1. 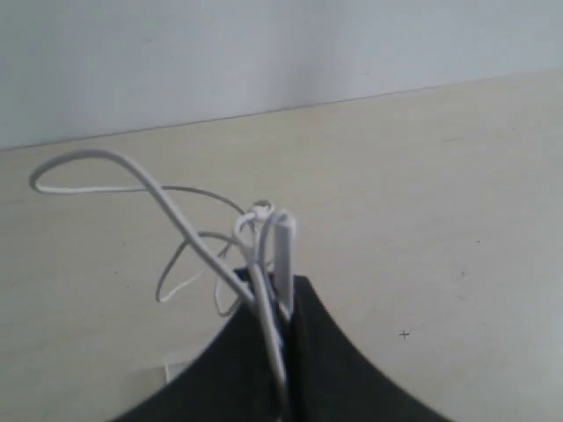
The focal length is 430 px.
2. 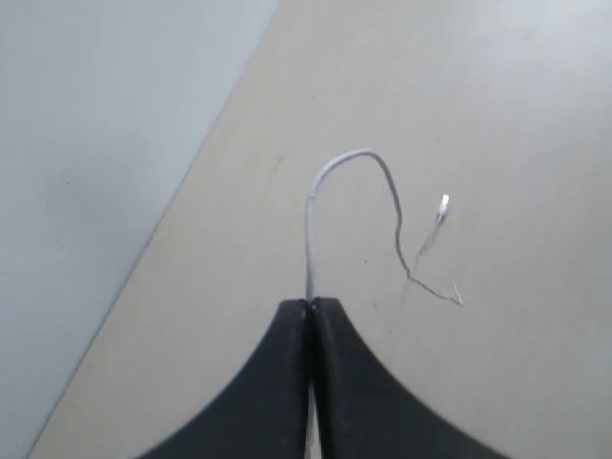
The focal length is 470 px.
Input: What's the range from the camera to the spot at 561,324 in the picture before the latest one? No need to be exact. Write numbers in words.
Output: Forty-two centimetres.
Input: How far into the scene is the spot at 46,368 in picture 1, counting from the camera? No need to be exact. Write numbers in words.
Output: Thirty-five centimetres.
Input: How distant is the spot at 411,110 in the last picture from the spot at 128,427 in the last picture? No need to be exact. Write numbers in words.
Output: Fifty-five centimetres.
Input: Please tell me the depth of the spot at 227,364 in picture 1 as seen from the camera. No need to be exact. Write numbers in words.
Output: Seven centimetres.
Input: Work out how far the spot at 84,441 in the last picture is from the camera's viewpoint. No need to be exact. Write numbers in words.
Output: Fifty-eight centimetres.
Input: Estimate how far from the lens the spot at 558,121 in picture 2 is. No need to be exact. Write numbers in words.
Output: Sixty centimetres.
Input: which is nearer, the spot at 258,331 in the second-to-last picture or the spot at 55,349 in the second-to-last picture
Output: The spot at 258,331 in the second-to-last picture.
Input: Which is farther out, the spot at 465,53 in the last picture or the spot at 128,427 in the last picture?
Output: The spot at 465,53 in the last picture.
